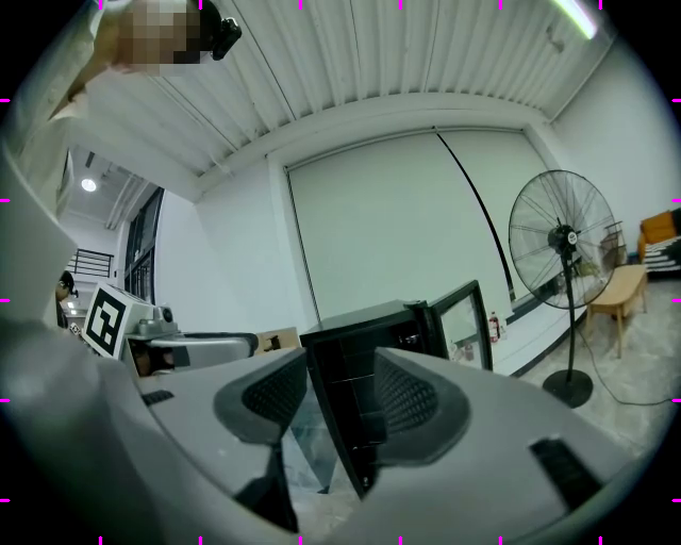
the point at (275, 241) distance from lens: 4.0 feet
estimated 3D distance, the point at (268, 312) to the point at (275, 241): 1.9 feet
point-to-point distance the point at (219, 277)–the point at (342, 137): 6.0 feet
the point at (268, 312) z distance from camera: 3.8 feet
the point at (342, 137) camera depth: 4.5 feet
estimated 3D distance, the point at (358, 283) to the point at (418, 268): 1.6 feet
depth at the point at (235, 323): 4.0 feet
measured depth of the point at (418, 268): 3.9 feet
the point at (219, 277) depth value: 4.3 feet
